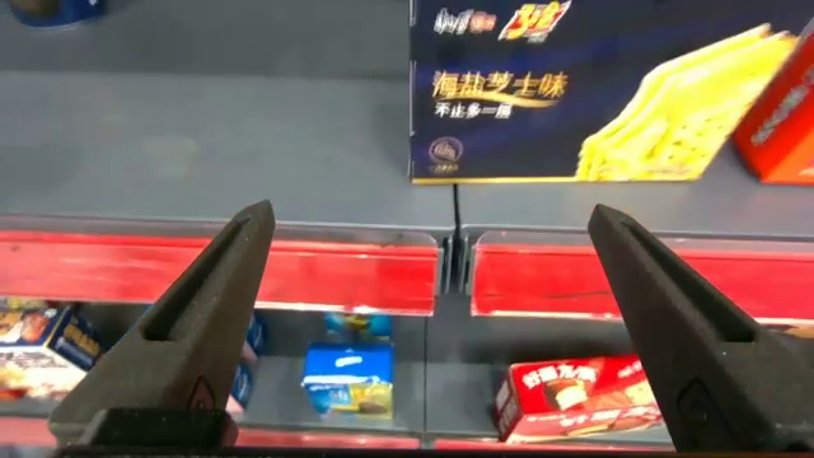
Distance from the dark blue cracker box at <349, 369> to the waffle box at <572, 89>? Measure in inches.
14.1 in

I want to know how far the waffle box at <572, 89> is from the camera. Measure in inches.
7.4 in

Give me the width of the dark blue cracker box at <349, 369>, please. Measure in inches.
3.7 in

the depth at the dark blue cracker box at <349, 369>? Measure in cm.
44.1 cm

